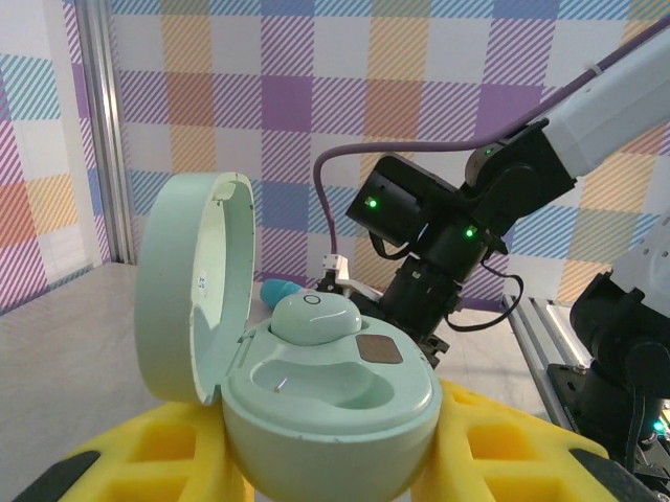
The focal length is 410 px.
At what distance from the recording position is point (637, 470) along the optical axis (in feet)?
1.163

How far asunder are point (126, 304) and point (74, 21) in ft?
1.589

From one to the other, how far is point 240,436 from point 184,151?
2.507 ft

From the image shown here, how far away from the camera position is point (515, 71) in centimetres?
60.7

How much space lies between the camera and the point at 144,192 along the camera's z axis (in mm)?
796

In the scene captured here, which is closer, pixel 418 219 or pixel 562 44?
pixel 418 219

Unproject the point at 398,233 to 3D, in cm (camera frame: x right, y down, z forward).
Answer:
(5.9, -1.6, 35.2)

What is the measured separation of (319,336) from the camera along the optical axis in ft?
0.285

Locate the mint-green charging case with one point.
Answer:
(333, 402)

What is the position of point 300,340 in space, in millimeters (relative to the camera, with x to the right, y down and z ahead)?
(-6, 18, 86)

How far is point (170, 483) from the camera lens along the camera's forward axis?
0.182 ft

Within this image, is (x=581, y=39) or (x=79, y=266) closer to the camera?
(x=581, y=39)

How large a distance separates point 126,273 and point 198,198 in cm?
74.4

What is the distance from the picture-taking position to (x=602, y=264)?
0.666 meters

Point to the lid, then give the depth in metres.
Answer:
(194, 288), 0.060 metres

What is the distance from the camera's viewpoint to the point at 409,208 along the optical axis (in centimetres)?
34.7

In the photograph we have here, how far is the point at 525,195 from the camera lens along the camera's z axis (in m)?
0.306

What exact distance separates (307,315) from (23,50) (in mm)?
743

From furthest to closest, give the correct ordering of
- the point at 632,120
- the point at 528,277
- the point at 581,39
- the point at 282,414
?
the point at 528,277
the point at 581,39
the point at 632,120
the point at 282,414
